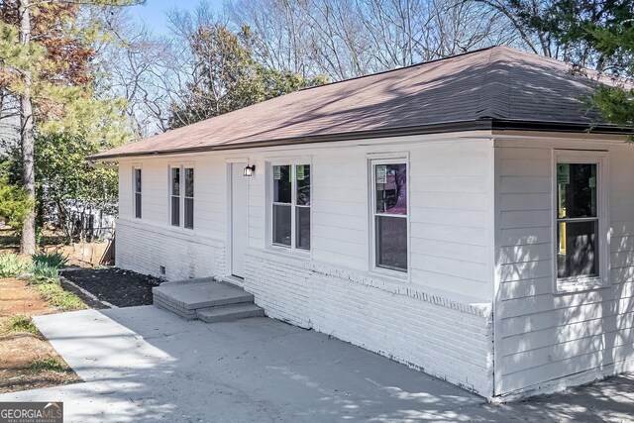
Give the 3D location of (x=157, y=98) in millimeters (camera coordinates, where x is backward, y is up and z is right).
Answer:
(-33781, 6753, -9566)

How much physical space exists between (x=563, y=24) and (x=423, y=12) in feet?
78.2

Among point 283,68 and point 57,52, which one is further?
point 283,68

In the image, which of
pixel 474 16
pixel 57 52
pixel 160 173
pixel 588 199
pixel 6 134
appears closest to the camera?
pixel 588 199

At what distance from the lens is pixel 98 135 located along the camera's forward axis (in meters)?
18.0

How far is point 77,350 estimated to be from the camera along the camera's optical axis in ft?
23.4

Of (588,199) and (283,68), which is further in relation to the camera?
(283,68)

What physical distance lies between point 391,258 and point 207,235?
528 cm

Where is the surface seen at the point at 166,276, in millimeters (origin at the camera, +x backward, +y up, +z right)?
(-12992, -1504, -3451)

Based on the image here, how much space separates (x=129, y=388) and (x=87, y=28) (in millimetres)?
15076

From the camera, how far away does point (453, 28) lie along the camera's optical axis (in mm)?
26516

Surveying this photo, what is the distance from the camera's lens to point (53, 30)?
1894 cm

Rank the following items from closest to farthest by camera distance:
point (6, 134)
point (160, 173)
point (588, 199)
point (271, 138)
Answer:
point (588, 199) < point (271, 138) < point (160, 173) < point (6, 134)

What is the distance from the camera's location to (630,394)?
600cm

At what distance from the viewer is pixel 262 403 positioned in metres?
5.52

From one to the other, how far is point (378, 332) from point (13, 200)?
47.2ft

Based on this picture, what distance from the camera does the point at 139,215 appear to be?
49.7ft

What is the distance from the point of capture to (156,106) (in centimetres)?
3388

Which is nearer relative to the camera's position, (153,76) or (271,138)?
(271,138)

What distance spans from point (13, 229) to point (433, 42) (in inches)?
795

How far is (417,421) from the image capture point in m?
5.17

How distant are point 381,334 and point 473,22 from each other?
2207cm

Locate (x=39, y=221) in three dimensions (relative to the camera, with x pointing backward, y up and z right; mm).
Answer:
(-20250, -355, -9960)
